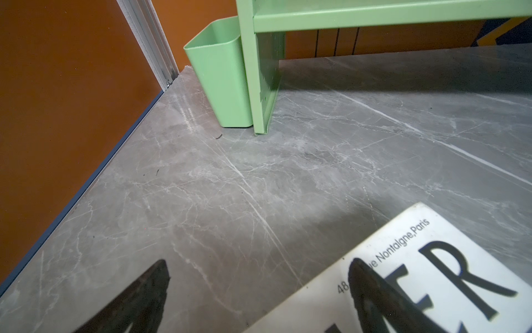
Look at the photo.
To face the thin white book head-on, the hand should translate 0.104 m to the right and 0.006 m down.
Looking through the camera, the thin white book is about 0.089 m away.
